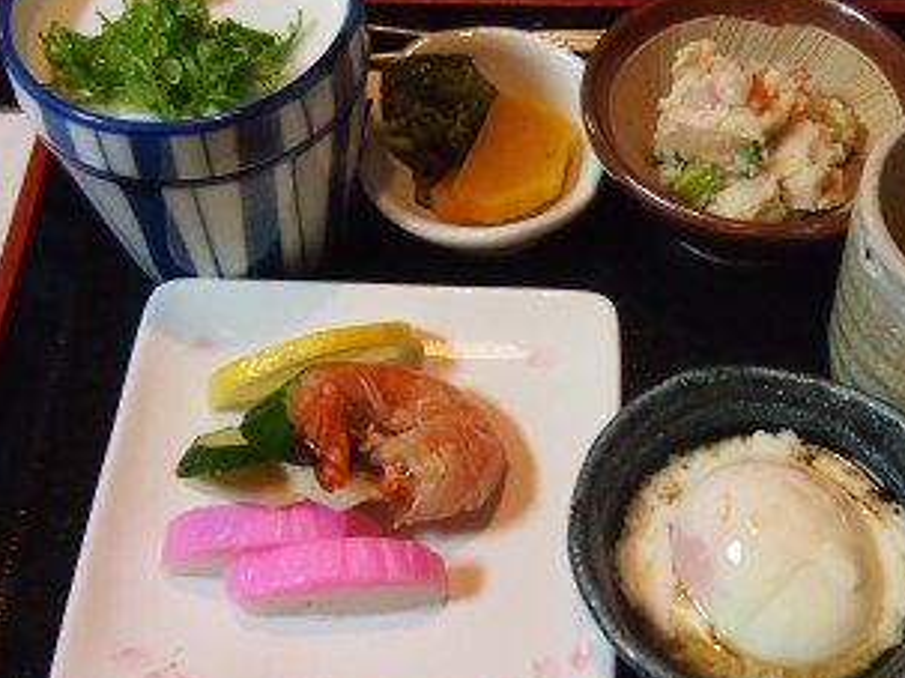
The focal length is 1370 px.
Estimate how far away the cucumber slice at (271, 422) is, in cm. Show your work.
Edge pixels: (294, 380), (294, 464)
Actual size ≈ 2.2 cm
Size in the image = 464 - 380 = 84 px
Distance from the camera = focal length × actual size / size in the image = 1370 × 2.2 / 84 = 35.9 cm
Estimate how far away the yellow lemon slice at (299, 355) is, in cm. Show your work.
Edge pixels: (206, 393), (422, 336)
Actual size ≈ 6.3 cm
Size in the image = √((422 - 206)² + (393 - 336)²) = 223 px
Distance from the camera = focal length × actual size / size in the image = 1370 × 6.3 / 223 = 38.7 cm
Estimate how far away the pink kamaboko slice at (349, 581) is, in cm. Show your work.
Edge pixels: (222, 579), (447, 574)
Actual size ≈ 5.7 cm
Size in the image = √((447 - 222)² + (579 - 574)²) = 225 px
Distance from the camera = focal length × actual size / size in the image = 1370 × 5.7 / 225 = 34.7 cm
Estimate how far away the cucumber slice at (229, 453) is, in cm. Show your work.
Edge pixels: (176, 476), (266, 454)
Actual size ≈ 2.5 cm
Size in the image = √((266 - 176)² + (476 - 454)²) = 93 px
Distance from the camera = focal length × actual size / size in the image = 1370 × 2.5 / 93 = 36.8 cm
